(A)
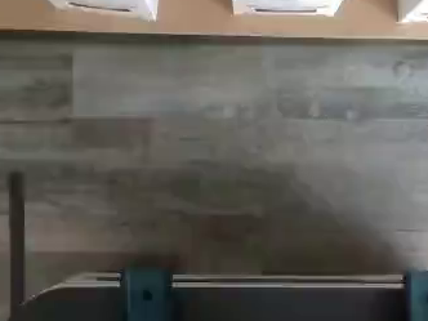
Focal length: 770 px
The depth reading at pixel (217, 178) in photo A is 100.7 centimeters.
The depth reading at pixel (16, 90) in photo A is 102.6 centimeters.
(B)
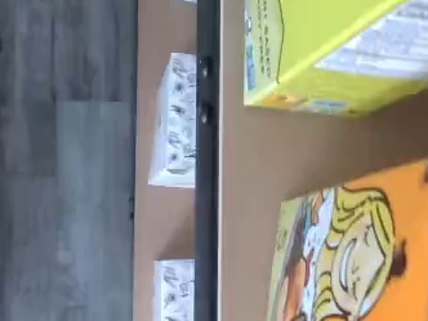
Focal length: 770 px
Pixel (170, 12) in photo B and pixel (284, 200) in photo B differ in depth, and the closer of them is pixel (284, 200) in photo B.
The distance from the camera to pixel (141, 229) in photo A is 101.0 centimeters.
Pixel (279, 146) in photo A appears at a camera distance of 100.5 centimeters.
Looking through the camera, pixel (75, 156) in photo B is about 102.7 centimeters away.
